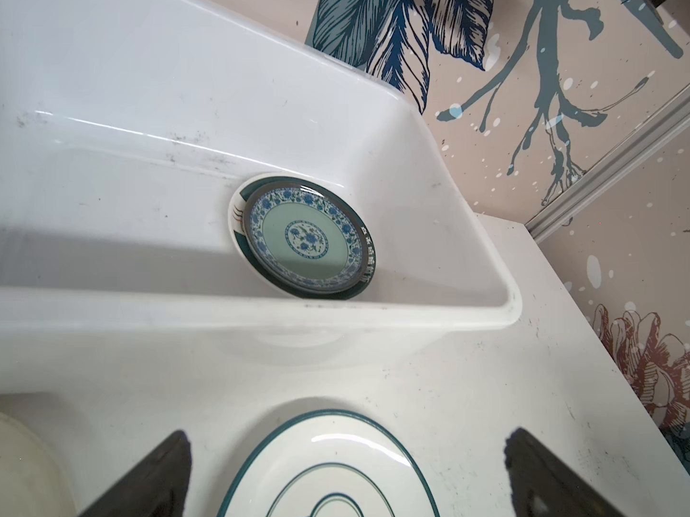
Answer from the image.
<question>What distance is there between the white plate at pixel column 235, row 219 and the surface at column 27, row 193? Use m. Roughly is fine.</question>
<answer>approx. 0.17 m</answer>
<question>How far off is the white plate at pixel column 235, row 219 from whoever took this picture? Use m. Roughly is fine.</question>
<answer>approx. 0.34 m</answer>
<question>how far apart the surface at column 119, row 207 and the surface at column 670, row 393
Use m. Roughly is fine.</question>
<answer>approx. 0.87 m</answer>
<question>Measure how far the surface at column 687, row 447 and the surface at column 455, row 372 are from each other. Use m. Roughly is fine.</question>
<answer>approx. 0.50 m</answer>
<question>Depth-wise, the surface at column 119, row 207 or the surface at column 584, row 191: which comes first?</question>
<answer>the surface at column 119, row 207</answer>
<question>Estimate depth: the surface at column 455, row 372. Use m. Roughly is fine.</question>
<answer>approx. 0.39 m</answer>
<question>From this vantage point, how far off is the surface at column 27, row 193? Use m. Roughly is fine.</question>
<answer>approx. 0.27 m</answer>
